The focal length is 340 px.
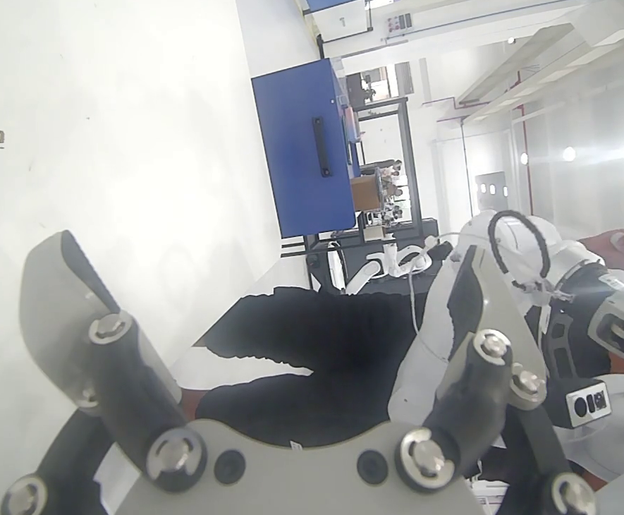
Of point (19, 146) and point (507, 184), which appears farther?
point (507, 184)

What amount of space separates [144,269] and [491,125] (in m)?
8.273

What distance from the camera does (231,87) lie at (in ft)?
1.788

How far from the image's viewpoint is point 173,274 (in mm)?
346

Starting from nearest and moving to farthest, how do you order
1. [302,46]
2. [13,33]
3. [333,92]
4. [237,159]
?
[13,33]
[237,159]
[333,92]
[302,46]

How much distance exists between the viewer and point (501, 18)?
449.9 cm

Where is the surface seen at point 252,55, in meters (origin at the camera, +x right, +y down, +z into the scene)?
(-0.498, -1.697, 2.689)

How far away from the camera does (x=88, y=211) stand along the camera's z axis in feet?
0.813

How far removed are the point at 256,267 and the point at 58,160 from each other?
364 mm

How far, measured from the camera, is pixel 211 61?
479mm

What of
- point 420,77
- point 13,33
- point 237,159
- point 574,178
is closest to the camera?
point 13,33

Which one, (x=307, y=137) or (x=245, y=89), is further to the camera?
(x=307, y=137)

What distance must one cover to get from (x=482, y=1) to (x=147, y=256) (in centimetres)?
622.1

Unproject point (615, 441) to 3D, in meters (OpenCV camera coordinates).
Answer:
(0.387, 0.236, 0.421)

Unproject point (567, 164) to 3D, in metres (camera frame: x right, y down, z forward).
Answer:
(4.575, -1.655, 5.817)

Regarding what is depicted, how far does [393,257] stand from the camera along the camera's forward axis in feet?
10.706

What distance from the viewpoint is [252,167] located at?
59.7 cm

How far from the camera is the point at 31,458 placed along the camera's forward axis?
0.188m

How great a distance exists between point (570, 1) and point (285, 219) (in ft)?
19.646

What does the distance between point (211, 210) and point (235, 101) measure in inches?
9.35

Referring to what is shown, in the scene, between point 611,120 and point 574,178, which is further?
point 574,178

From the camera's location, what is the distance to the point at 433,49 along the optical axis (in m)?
5.276

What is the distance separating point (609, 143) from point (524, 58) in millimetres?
2156
